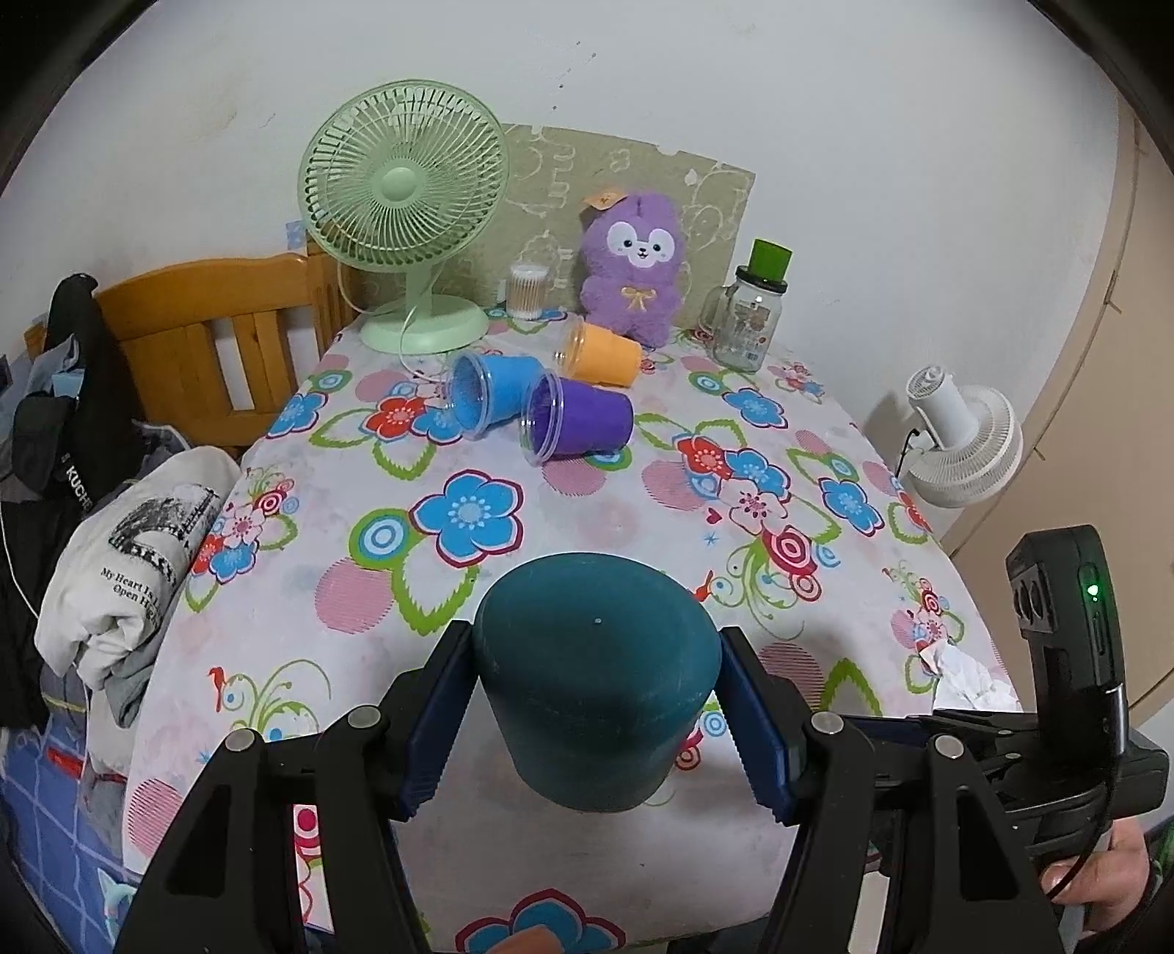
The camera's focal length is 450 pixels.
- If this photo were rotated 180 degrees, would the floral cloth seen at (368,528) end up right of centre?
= yes
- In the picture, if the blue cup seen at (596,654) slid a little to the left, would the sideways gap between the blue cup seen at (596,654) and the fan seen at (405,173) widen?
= no
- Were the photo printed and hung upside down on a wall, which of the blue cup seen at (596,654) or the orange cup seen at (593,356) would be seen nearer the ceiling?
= the blue cup
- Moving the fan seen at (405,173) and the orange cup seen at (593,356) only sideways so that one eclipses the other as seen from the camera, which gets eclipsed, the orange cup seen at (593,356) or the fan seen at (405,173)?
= the orange cup
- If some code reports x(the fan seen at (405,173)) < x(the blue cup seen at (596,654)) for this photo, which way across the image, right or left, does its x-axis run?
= right
